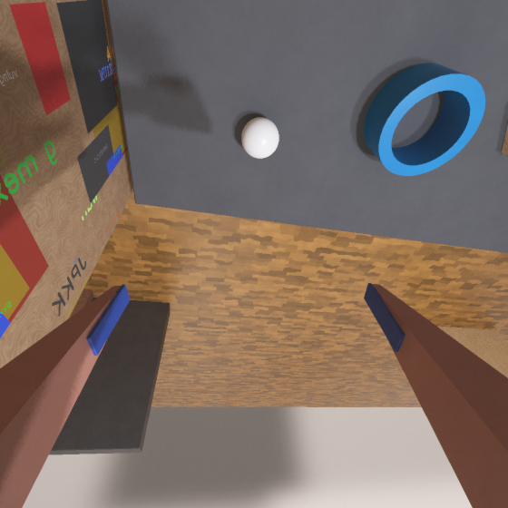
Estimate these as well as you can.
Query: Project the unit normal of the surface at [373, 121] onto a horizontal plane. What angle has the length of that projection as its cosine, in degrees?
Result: 0°
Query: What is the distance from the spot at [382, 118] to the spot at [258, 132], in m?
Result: 0.13 m
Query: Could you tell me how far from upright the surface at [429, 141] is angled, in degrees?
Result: 0°
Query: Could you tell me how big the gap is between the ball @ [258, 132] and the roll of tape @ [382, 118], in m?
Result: 0.10 m
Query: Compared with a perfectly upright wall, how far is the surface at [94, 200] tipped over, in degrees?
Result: 0°
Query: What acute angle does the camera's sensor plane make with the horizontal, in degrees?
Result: 46°
